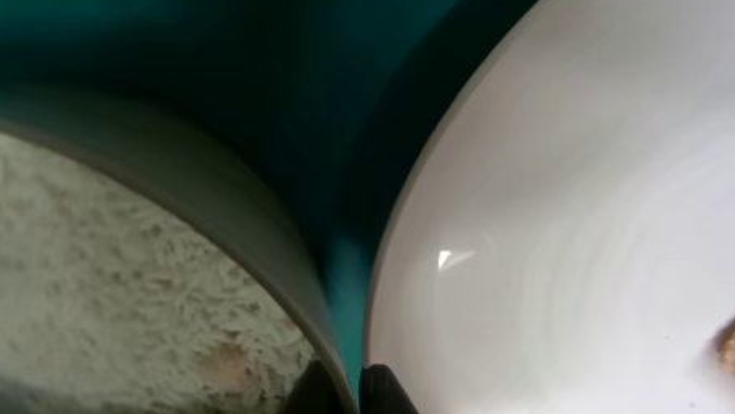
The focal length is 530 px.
Operator: please estimate depth for pixel x=351, y=336
Options: 3 cm | 8 cm | 13 cm | 5 cm
Robot: 13 cm
Operator: What's the as-the-crow-flies distance from pixel x=557, y=72 to pixel x=640, y=182?
Robot: 3 cm
Operator: Depth ordering question: pixel x=428, y=51 in front of pixel x=649, y=303 relative to the camera?
Options: No | Yes
Robot: Yes
Operator: Estimate depth: pixel x=557, y=72.
Options: 9 cm | 6 cm
Robot: 9 cm
